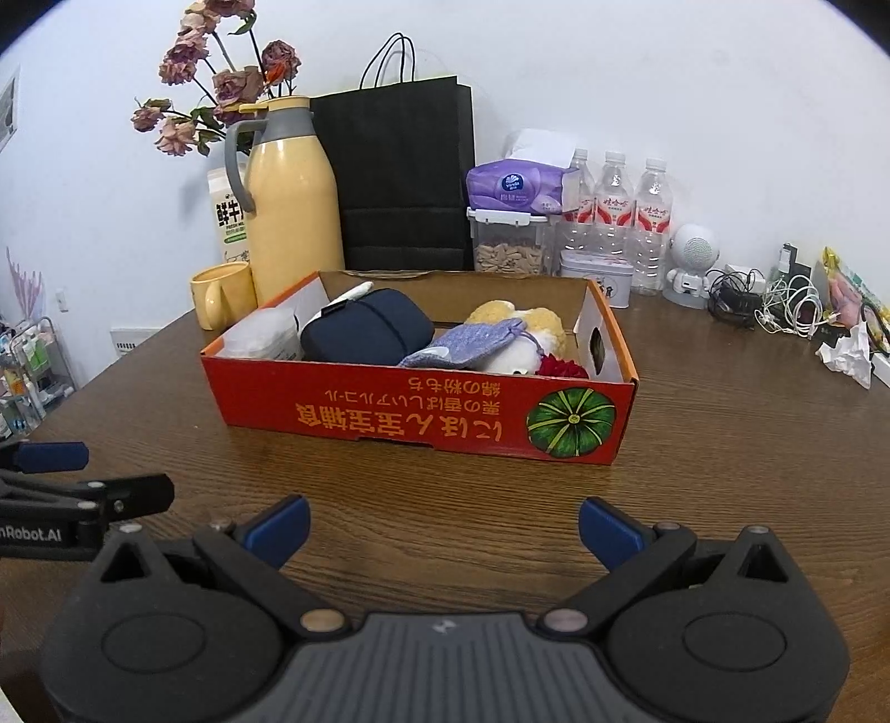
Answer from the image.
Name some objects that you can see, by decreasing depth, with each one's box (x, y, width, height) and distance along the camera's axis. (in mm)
clear plastic bottle: [556, 148, 39, 102]; 585 mm
clear food container: [467, 209, 93, 66]; 548 mm
clear plastic bottle: [595, 152, 39, 103]; 546 mm
black paper bag: [312, 77, 163, 193]; 529 mm
clear plastic bottle: [631, 158, 42, 137]; 528 mm
yellow mug: [191, 261, 67, 70]; 501 mm
crumpled white tissue: [505, 128, 73, 41]; 500 mm
purple tissue pack: [467, 159, 113, 56]; 488 mm
yellow thermos jug: [225, 96, 119, 209]; 463 mm
dark blue case: [301, 289, 133, 77]; 339 mm
yellow plush toy: [466, 300, 101, 74]; 329 mm
red cardboard box: [202, 272, 436, 192]; 265 mm

